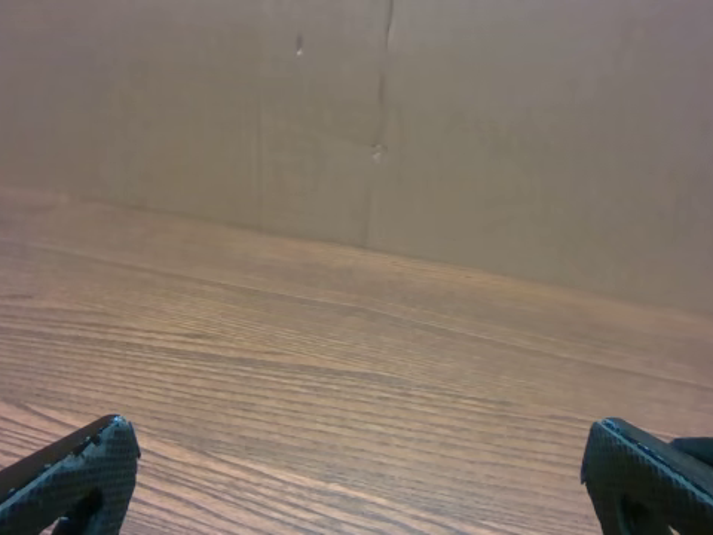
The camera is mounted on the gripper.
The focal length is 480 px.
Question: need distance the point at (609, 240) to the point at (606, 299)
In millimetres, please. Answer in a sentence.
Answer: Measured in 3D, the distance from the point at (609, 240) to the point at (606, 299) is 73mm.

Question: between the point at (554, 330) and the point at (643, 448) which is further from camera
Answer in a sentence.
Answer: Between the point at (554, 330) and the point at (643, 448), the object deeper in the scene is the point at (554, 330).

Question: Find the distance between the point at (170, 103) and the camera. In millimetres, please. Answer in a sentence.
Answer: In this image, the depth of the point at (170, 103) is roughly 611mm.

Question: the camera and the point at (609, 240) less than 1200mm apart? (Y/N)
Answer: Y

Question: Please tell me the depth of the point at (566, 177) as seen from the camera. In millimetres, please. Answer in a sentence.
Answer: From the viewpoint of this photo, the point at (566, 177) is 551mm away.

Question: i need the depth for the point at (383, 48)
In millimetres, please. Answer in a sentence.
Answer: The camera is separated from the point at (383, 48) by 531mm.

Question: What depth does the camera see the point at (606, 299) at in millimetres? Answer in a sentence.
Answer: The range from the camera to the point at (606, 299) is 585mm.

